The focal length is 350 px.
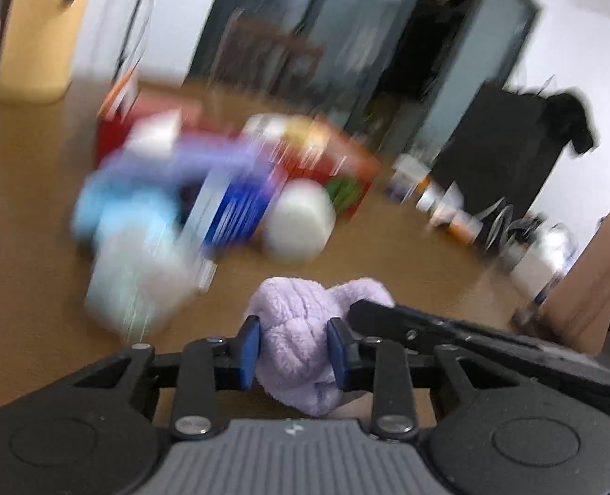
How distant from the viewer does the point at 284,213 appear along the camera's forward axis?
29.4cm

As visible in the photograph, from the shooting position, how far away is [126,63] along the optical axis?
59.30 inches

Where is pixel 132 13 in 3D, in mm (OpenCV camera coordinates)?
(-896, -1219, 1325)

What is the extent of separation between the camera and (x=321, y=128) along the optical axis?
1.784ft

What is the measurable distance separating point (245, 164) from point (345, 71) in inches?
86.38

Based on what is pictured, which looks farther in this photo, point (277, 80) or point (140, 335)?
point (277, 80)

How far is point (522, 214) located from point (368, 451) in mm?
768

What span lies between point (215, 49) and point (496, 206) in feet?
6.098

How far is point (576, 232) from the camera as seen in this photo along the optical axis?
1.996 meters

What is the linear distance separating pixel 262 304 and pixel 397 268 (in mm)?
276

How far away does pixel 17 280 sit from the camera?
169 mm

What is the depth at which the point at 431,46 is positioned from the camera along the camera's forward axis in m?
2.202

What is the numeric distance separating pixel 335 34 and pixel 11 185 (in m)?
2.211

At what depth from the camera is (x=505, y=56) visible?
2208mm

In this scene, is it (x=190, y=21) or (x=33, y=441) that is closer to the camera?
(x=33, y=441)

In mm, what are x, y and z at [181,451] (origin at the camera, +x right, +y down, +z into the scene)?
(-22, 36, 51)

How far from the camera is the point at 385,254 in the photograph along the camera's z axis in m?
0.411

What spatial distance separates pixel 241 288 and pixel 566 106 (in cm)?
65.5

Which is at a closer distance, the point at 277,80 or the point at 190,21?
the point at 277,80

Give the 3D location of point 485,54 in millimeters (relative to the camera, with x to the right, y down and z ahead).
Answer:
(1456, -1530, 2171)

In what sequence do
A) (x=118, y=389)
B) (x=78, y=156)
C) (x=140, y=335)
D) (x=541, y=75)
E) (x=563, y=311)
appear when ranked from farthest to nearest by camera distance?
1. (x=541, y=75)
2. (x=563, y=311)
3. (x=78, y=156)
4. (x=140, y=335)
5. (x=118, y=389)

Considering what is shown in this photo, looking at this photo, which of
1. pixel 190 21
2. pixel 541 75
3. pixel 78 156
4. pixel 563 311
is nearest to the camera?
pixel 78 156

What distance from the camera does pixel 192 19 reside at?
1.527 metres
